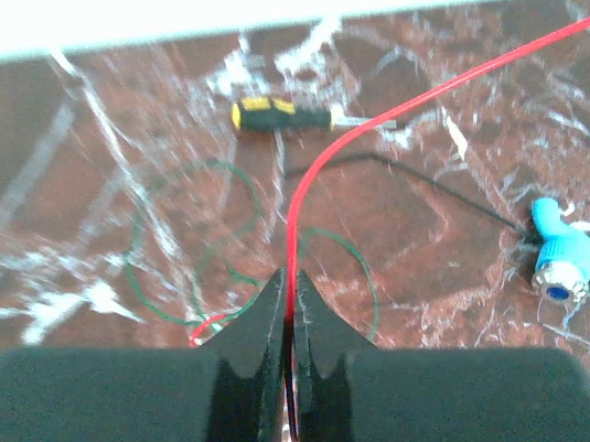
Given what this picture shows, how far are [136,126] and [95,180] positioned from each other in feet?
0.181

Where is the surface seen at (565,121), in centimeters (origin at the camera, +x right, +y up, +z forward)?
(26.8, 9.9, 42.8)

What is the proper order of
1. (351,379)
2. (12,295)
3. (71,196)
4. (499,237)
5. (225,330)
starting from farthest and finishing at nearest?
1. (499,237)
2. (71,196)
3. (12,295)
4. (225,330)
5. (351,379)

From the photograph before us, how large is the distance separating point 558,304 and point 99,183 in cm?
37.6

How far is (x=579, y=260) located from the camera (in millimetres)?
328

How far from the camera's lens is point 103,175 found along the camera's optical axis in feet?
1.060

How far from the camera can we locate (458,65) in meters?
0.429

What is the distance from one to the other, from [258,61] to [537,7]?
335mm

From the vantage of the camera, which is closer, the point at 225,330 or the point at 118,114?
the point at 225,330

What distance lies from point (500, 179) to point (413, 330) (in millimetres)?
166

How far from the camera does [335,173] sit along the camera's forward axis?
0.359 m

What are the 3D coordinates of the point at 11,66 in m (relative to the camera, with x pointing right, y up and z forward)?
(-0.228, 0.124, 0.342)

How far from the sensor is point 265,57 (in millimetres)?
390

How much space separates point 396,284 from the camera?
33.3 cm

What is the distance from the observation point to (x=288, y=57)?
1.295ft

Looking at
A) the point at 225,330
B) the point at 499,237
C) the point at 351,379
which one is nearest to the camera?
the point at 351,379

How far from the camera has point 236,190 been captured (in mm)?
338

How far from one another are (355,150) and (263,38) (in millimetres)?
138

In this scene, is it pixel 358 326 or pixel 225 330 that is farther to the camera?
pixel 358 326

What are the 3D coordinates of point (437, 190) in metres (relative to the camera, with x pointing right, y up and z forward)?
(0.122, 0.026, 0.371)

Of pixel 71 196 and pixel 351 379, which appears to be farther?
pixel 71 196

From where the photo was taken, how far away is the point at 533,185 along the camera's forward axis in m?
0.391

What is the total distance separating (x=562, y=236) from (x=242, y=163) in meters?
0.265
